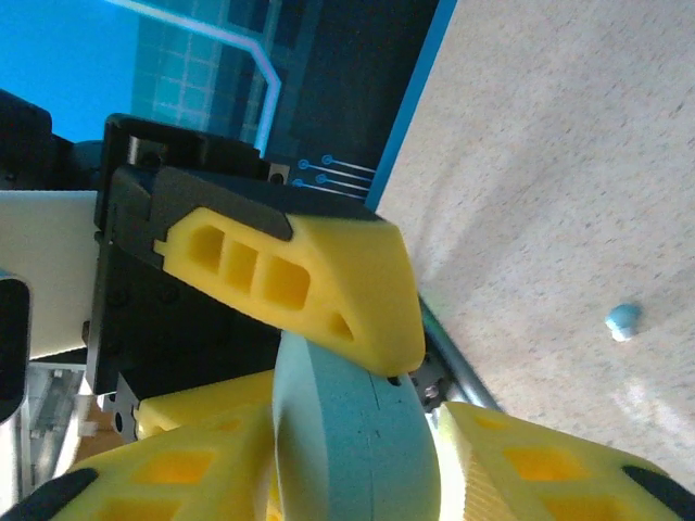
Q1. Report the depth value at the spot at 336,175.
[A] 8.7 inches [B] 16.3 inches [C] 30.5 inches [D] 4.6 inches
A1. C

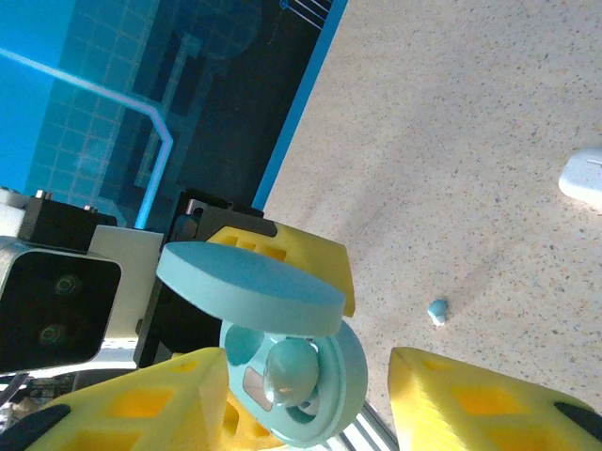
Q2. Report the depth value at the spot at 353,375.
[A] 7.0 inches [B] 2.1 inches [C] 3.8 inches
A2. C

